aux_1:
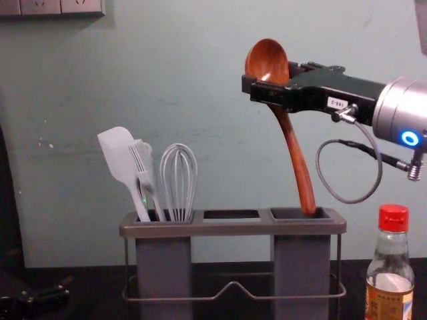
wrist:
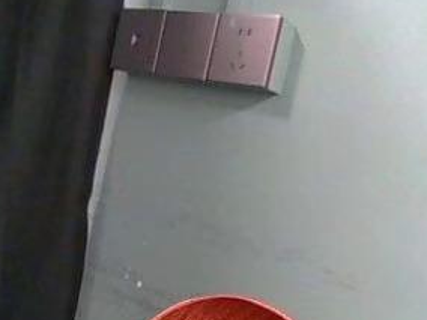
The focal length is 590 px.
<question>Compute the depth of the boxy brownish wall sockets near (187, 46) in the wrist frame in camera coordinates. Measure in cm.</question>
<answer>around 76.4 centimeters</answer>
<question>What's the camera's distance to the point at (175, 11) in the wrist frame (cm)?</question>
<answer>around 78.0 centimeters</answer>
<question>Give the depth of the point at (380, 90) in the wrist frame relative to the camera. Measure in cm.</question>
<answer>around 66.7 centimeters</answer>
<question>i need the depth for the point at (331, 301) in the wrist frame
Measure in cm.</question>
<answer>around 67.3 centimeters</answer>
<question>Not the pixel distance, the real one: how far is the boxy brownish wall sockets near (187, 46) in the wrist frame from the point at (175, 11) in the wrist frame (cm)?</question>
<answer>around 5.3 centimeters</answer>
